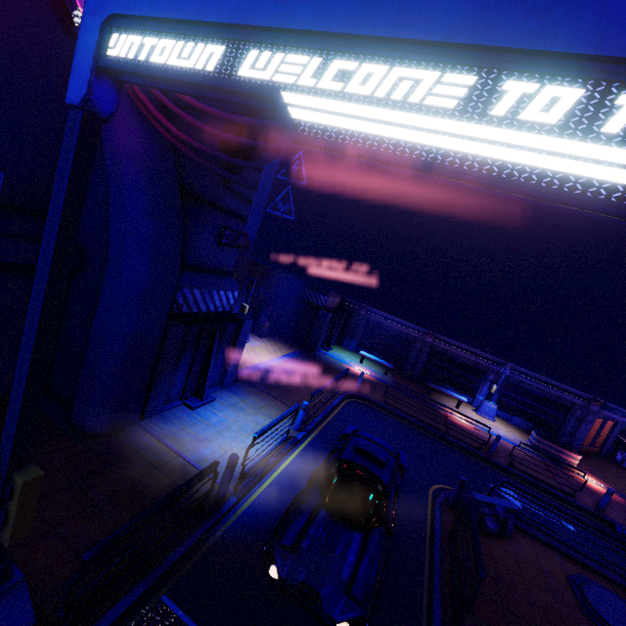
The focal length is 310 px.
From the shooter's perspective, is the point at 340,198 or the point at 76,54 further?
the point at 76,54

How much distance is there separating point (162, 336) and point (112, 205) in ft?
10.8

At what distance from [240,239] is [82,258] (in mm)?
4029

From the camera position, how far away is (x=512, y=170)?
61.7 inches

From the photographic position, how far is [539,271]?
1487mm

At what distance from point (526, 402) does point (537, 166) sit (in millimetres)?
23944

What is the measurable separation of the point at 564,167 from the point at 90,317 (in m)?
9.09

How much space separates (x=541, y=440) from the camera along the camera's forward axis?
1700cm

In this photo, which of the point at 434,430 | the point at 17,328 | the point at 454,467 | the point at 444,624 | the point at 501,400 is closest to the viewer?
the point at 444,624

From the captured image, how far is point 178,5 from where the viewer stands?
2.27 m

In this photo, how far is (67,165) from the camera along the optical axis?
285 centimetres

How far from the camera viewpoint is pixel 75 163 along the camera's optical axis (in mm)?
2859

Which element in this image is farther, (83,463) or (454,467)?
(454,467)

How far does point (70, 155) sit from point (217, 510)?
6.89 metres

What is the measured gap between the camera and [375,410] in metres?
15.4

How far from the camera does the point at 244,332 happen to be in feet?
37.9

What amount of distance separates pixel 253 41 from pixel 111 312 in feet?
21.4

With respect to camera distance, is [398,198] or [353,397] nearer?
[398,198]

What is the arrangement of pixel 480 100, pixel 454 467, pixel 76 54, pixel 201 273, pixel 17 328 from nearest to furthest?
1. pixel 480 100
2. pixel 76 54
3. pixel 17 328
4. pixel 201 273
5. pixel 454 467

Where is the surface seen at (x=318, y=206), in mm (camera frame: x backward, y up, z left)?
(-1895, 642, -33)

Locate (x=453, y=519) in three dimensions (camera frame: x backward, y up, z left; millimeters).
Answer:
(-9188, -6072, -4120)

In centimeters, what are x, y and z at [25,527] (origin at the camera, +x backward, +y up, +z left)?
(-359, -246, 329)

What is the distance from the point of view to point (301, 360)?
1805 cm
